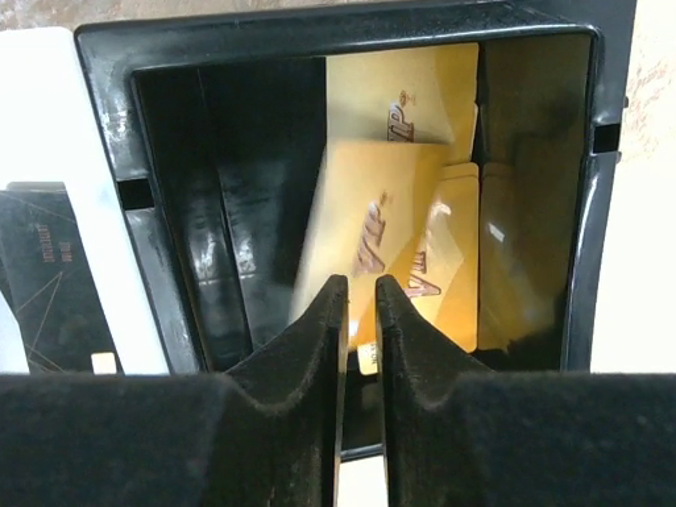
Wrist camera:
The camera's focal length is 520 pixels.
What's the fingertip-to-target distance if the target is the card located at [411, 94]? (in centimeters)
About 7.4 centimeters straight-line.

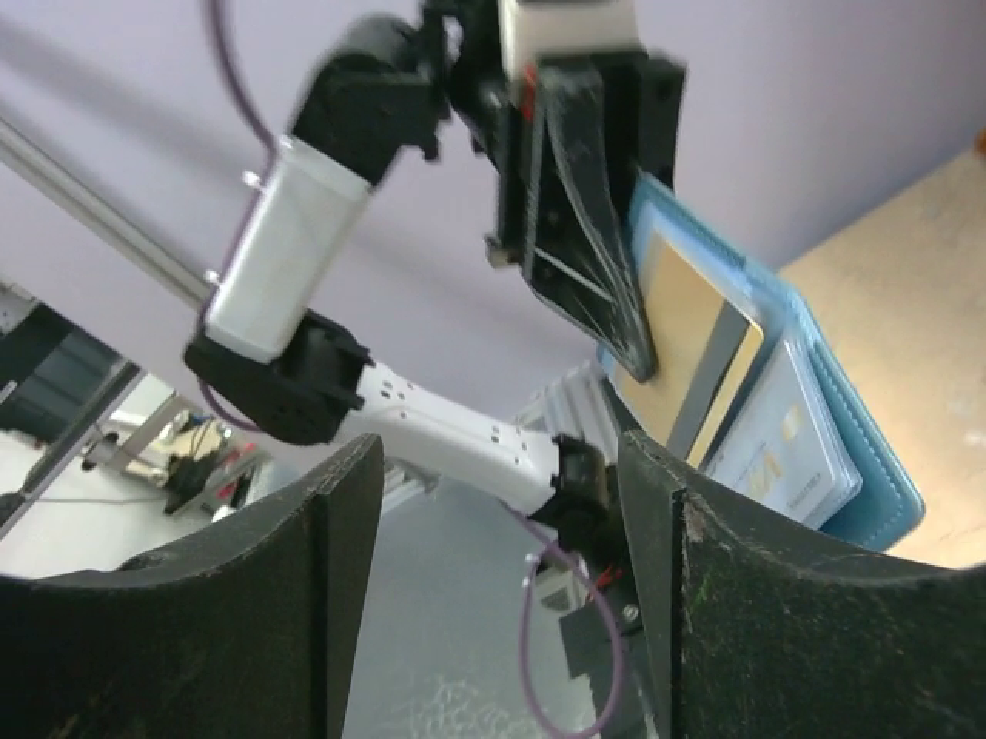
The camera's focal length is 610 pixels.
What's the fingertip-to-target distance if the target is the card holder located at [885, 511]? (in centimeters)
About 9.8 centimeters straight-line.

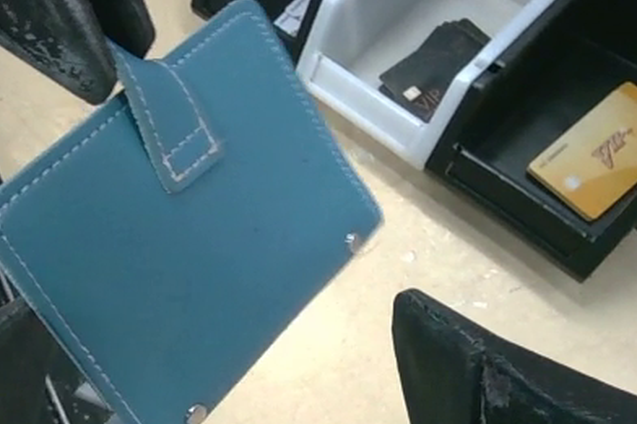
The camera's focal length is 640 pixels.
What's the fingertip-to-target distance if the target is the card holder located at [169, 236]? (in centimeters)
About 2.0 centimeters straight-line.

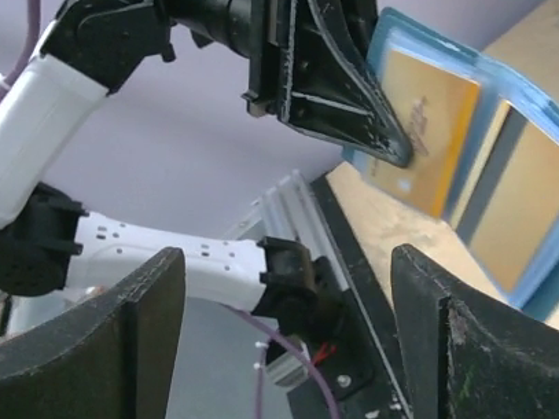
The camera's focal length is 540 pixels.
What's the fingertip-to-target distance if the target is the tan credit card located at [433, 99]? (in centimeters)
About 15.7 centimeters straight-line.

